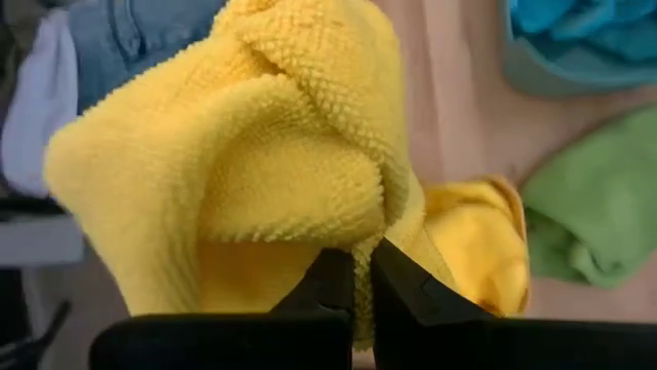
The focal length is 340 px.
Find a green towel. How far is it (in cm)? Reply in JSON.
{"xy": [589, 196], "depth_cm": 31.9}
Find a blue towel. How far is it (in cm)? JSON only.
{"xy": [610, 25], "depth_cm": 31.7}
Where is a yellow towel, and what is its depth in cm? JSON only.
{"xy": [231, 169], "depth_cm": 8.9}
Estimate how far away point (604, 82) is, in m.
0.321
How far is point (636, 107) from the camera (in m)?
0.346
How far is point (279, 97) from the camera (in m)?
0.085
